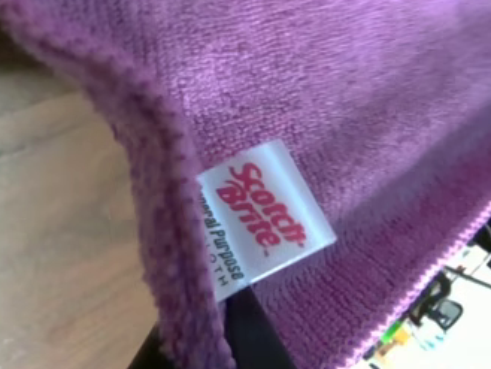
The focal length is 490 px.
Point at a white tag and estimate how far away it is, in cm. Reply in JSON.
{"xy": [266, 221], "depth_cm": 10.7}
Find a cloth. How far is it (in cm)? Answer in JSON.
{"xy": [342, 8], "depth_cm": 13.0}
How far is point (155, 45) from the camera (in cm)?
9.7
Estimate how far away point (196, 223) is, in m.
0.079
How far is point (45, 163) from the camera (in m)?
0.110
